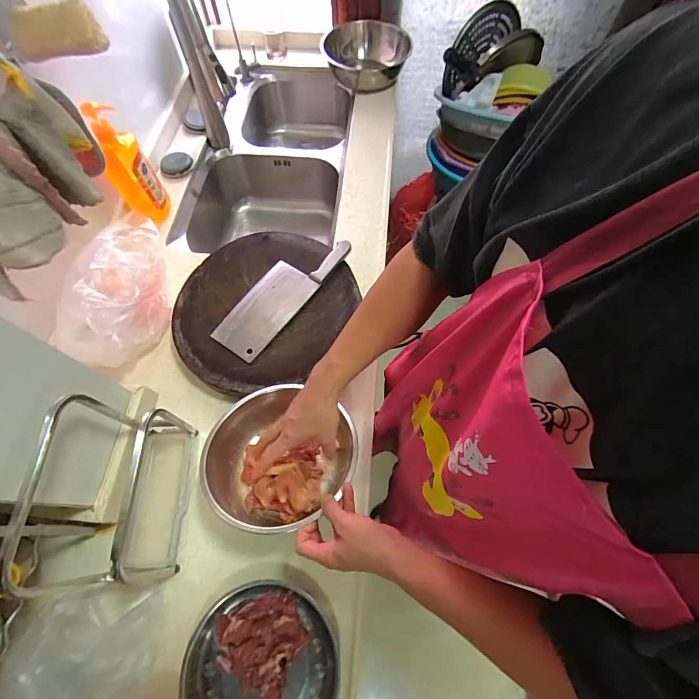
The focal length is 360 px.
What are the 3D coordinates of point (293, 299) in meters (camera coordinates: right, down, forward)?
(-0.110, -0.099, 0.717)

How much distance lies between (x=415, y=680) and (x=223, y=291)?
1.29 m

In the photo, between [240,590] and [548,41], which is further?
[548,41]

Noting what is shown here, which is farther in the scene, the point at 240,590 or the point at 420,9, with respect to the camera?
the point at 420,9

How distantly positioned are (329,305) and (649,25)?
55.1cm

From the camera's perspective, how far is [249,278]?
74.5 cm

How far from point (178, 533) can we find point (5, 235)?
46.5 cm

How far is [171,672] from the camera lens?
520 mm

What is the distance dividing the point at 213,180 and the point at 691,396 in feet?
3.75

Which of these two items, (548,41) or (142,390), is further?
(548,41)

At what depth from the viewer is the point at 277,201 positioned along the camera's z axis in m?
1.14

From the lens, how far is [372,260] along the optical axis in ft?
2.60

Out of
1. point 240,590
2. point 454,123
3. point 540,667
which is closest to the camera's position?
point 540,667

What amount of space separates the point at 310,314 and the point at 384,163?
504 millimetres

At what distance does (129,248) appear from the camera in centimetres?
70.6

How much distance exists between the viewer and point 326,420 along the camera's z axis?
488mm

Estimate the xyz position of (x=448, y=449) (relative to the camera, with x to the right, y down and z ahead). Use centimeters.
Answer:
(10.1, 10.3, 37.6)

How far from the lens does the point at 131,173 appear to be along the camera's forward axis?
0.77 metres

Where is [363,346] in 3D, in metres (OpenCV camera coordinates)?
(0.019, -0.004, 0.470)

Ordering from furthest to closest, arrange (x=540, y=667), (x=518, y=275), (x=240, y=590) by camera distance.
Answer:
(x=240, y=590)
(x=540, y=667)
(x=518, y=275)

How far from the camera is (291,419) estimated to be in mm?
494

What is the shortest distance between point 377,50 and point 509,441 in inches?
50.46

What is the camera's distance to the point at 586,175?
0.22 metres
